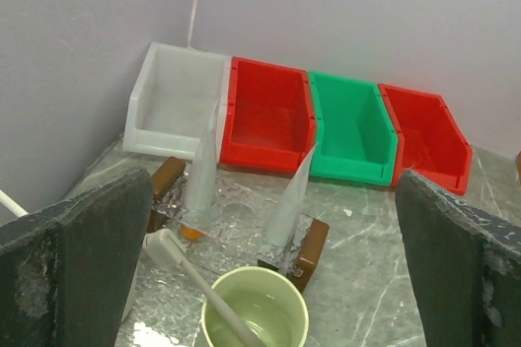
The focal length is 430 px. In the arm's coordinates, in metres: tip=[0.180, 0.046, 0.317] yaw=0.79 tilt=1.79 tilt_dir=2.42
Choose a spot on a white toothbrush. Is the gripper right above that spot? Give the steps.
White toothbrush: at (161, 245)
Spot straight below the gripper: below the picture
Error right in the picture ≈ -0.043 m
Error up in the picture ≈ 0.081 m
Picture right, in the arm's axes = (cos(yaw), sin(yaw)) = (cos(0.79), sin(0.79)) = (0.704, 0.710)
Picture up, in the arm's axes = (-sin(yaw), cos(yaw)) = (-0.710, 0.704)
Move = error right * picture right + error up * picture up = -0.043 * (0.704, 0.710) + 0.081 * (-0.710, 0.704) = (-0.088, 0.026) m
Goal = tip + move = (0.180, 0.046) + (-0.088, 0.026) = (0.092, 0.072) m
Distance to move = sqrt((-0.088)^2 + 0.026^2) = 0.092 m
Lined up (within 0.02 m)? 0.092 >= 0.02, so no
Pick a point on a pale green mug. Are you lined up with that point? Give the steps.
Pale green mug: at (258, 291)
Spot straight below the gripper: below the picture
Error right in the picture ≈ 0.043 m
Error up in the picture ≈ 0.103 m
Picture right, in the arm's axes = (cos(yaw), sin(yaw)) = (cos(0.79), sin(0.79)) = (0.704, 0.710)
Picture up, in the arm's axes = (-sin(yaw), cos(yaw)) = (-0.710, 0.704)
Move = error right * picture right + error up * picture up = 0.043 * (0.704, 0.710) + 0.103 * (-0.710, 0.704) = (-0.043, 0.103) m
Goal = tip + move = (0.180, 0.046) + (-0.043, 0.103) = (0.137, 0.149) m
Distance to move = sqrt((-0.043)^2 + 0.103^2) = 0.112 m
Lined up (within 0.02 m)? 0.112 >= 0.02, so no
